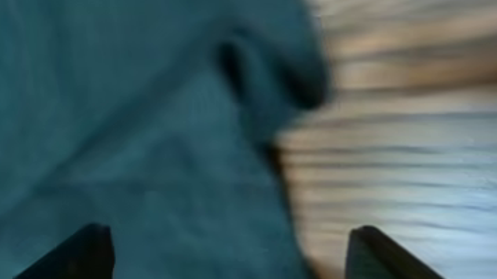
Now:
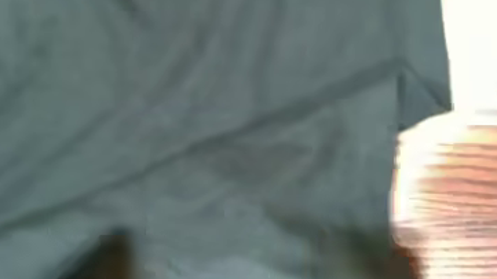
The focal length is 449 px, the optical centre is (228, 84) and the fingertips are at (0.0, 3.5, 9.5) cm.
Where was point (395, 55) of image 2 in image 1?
[218, 13]
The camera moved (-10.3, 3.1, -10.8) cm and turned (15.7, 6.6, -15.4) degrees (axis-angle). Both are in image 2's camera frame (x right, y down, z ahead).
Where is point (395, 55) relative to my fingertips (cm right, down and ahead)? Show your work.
Match in image 1: (218, 13)
Lens distortion: small
Corrected for the turn = (218, 13) rotated by (-15.7, -6.6, 15.4) degrees = (169, 128)
Shift in x = 169 − 395 = -226 px
Pixels from centre = 169 − 228 = -59 px
Depth = (focal length × move right − pixels from centre × move ahead) / shift = (449 × (-10.3) − (-59) × (-10.8)) / (-226) = (-4624.7 − 637.2) / (-226) = -5261.9 / (-226) = 23.3 cm
Right of the camera = (x − centre x) × depth / focal length = (395 − 228) × 23.3 / 449 = 8.7 cm
Down from the camera = (y − centre y) × depth / focal length = (55 − 84) × 23.3 / 449 = -1.5 cm
From the fingertips = (right, down, depth) − fingertips = (8.7, -1.5, 23.3) − (0.0, 3.5, 9.5) = (8.7, -5.0, 13.8) cm
Between the fingers? no
